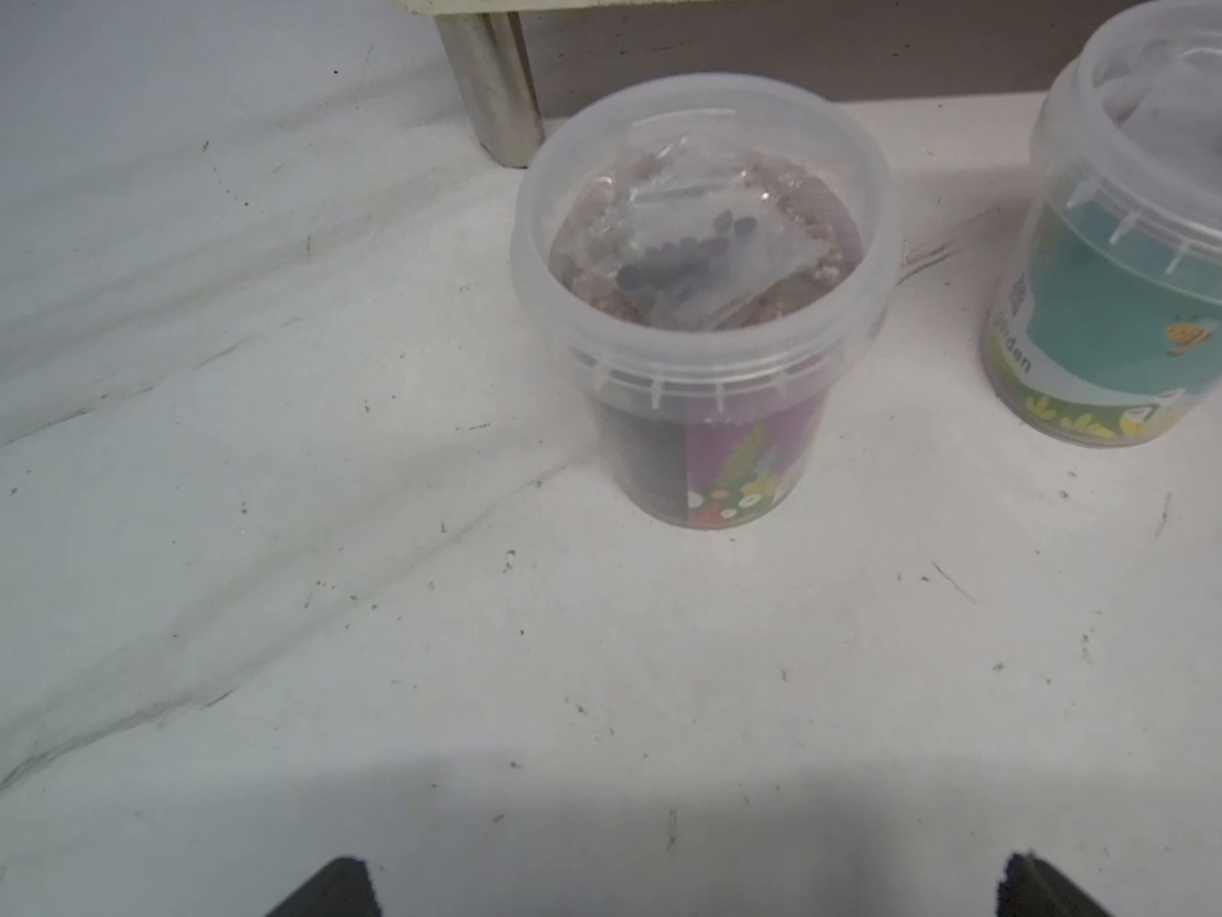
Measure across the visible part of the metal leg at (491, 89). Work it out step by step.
Real size ≈ 2.2 cm
Endpoints: (462, 95), (531, 81)
Size in pixels = √((531 - 462)² + (95 - 81)²) = 70 px
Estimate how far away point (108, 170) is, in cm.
22.7
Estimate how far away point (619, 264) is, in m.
0.114
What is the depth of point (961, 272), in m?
0.190
